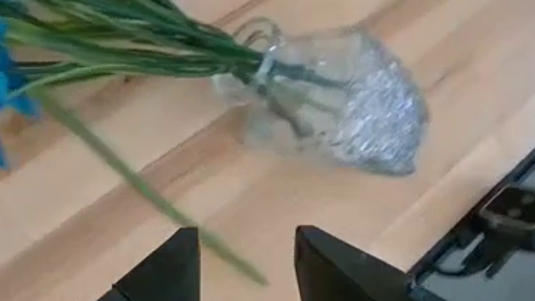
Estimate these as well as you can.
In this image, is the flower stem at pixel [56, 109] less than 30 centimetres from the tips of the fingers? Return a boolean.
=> true
